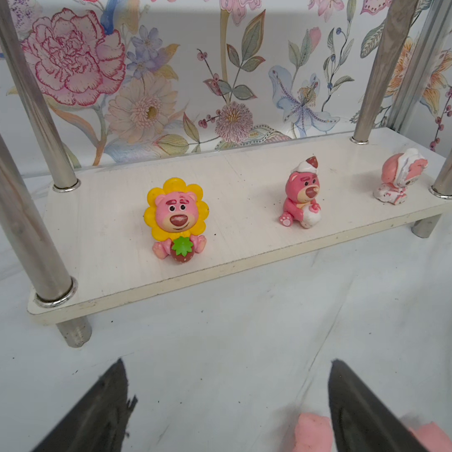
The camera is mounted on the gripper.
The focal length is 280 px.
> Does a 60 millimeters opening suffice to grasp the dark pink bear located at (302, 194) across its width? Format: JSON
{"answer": true}
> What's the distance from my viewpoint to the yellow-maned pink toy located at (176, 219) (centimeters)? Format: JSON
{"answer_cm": 23.6}
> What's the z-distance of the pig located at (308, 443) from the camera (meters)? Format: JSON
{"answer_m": 0.192}
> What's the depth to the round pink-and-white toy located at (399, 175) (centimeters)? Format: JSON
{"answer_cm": 31.0}
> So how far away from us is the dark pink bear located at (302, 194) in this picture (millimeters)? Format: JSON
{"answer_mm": 285}
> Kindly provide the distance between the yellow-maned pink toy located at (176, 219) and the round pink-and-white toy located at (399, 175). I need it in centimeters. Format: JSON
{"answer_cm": 25.0}
